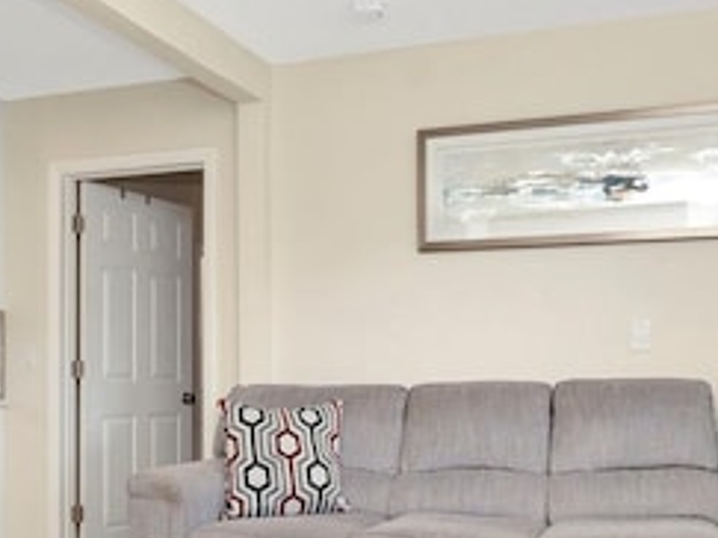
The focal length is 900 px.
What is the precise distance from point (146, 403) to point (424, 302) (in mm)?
1889

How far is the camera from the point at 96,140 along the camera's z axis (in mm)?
4538

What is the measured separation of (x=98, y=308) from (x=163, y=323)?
1.80 feet

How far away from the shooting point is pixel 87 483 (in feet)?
14.5

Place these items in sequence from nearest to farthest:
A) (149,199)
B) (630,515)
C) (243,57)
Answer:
(630,515), (243,57), (149,199)

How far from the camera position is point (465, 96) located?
3859 millimetres

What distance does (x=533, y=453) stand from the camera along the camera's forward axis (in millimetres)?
3228

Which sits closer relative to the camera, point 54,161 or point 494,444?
point 494,444

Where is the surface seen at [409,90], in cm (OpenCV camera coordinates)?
(22, -75, 396)

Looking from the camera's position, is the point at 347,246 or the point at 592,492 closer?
the point at 592,492

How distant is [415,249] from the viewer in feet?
12.7

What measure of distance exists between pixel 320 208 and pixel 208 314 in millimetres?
721

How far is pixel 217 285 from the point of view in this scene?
13.7 feet

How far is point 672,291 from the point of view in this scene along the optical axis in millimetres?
3459

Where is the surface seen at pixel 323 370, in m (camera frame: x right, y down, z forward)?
(-0.15, 0.46, 3.93)

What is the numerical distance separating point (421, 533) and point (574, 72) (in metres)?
1.98

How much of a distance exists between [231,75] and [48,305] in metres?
1.54

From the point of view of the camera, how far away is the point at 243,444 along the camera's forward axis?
3.35 meters

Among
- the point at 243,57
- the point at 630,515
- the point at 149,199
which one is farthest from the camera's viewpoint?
the point at 149,199

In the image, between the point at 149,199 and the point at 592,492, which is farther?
the point at 149,199

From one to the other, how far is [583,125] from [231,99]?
1.52 metres

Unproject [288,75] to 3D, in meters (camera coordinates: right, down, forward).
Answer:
(-0.31, -0.85, 4.17)

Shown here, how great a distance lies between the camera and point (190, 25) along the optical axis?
11.8 ft
